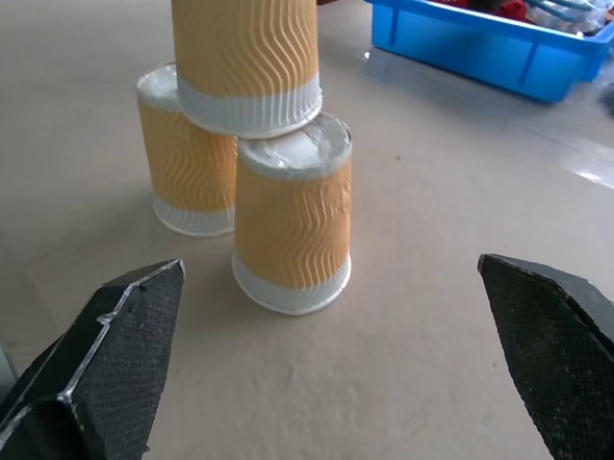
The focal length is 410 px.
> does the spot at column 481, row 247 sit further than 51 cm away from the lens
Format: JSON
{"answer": false}
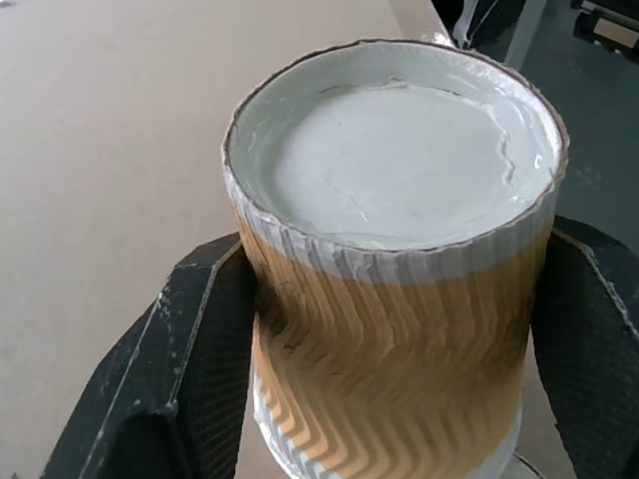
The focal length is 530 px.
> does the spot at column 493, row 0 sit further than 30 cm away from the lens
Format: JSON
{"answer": false}
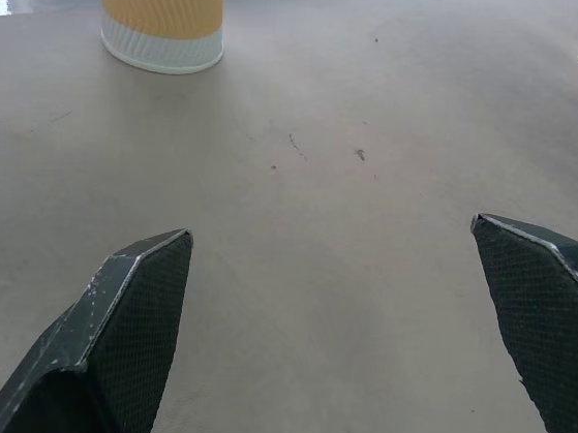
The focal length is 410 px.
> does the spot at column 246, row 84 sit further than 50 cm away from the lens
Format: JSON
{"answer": false}
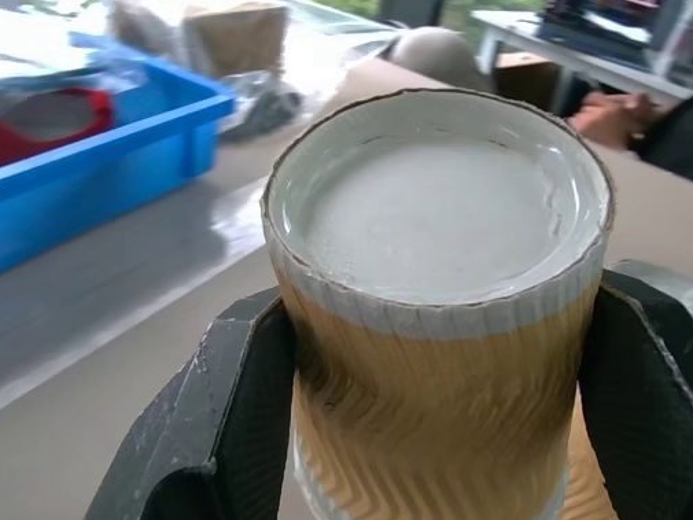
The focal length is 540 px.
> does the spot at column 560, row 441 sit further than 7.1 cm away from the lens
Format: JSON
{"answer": true}
